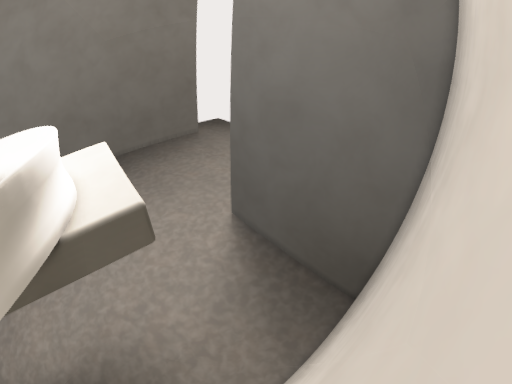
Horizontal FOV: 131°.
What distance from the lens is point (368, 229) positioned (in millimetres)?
750

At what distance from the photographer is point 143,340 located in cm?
69.5

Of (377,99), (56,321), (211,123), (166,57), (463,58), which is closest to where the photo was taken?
(463,58)

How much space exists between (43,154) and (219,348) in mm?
850

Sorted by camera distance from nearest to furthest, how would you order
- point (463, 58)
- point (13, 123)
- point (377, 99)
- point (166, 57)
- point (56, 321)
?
1. point (463, 58)
2. point (377, 99)
3. point (56, 321)
4. point (13, 123)
5. point (166, 57)

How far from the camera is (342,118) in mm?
677

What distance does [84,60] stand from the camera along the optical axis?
4.662ft

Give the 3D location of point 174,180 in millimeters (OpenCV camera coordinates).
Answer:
(-668, -94, 1746)

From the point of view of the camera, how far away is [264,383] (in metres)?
0.603

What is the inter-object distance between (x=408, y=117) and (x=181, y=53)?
2473 mm

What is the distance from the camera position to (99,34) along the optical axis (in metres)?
1.389

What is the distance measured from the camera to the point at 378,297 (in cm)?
12.7

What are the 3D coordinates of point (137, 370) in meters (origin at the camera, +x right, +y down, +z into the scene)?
(-0.456, 0.688, 0.579)

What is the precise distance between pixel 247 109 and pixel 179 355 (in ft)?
3.598

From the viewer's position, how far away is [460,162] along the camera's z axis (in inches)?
2.51

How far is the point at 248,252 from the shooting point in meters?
1.164

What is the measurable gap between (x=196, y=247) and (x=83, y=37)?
2.190 metres

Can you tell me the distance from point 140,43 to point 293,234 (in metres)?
2.325

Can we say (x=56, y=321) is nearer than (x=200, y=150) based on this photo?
Yes

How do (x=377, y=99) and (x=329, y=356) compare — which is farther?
(x=377, y=99)

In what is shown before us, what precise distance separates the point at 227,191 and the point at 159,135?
1390 millimetres

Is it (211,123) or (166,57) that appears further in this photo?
(211,123)

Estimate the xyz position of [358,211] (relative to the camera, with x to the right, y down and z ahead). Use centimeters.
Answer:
(37.6, 7.2, 75.9)
